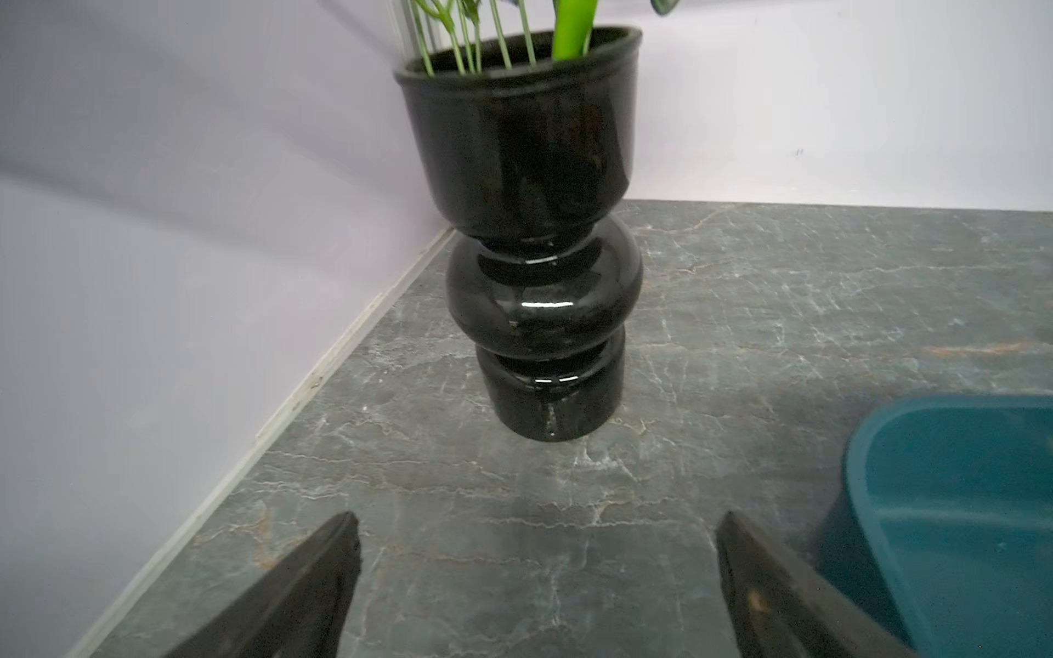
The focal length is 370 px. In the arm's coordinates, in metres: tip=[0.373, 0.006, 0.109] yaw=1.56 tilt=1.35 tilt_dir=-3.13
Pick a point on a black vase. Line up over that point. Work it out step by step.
Black vase: pixel (542, 296)
Going straight down, the gripper lands at: (558, 641)
Error right in the picture ≈ 0.005 m, ignoring height (the point only appears left of the landing spot because of the viewpoint)
Error up in the picture ≈ 0.098 m
Picture right, in the arm's axes = (cos(yaw), sin(yaw)) = (cos(1.56), sin(1.56)) = (0.011, 1.000)
Picture up, in the arm's axes = (-sin(yaw), cos(yaw)) = (-1.000, 0.011)
Move = error right × picture right + error up × picture up = 0.005 × (0.011, 1.000) + 0.098 × (-1.000, 0.011) = (-0.098, 0.006) m
New position = tip + move = (0.373, 0.006) + (-0.098, 0.006) = (0.275, 0.012) m
Distance to move = √((-0.098)² + 0.006²) = 0.098 m
Lined up before the move (within 0.02 m)? 0.098 ≥ 0.02, so no
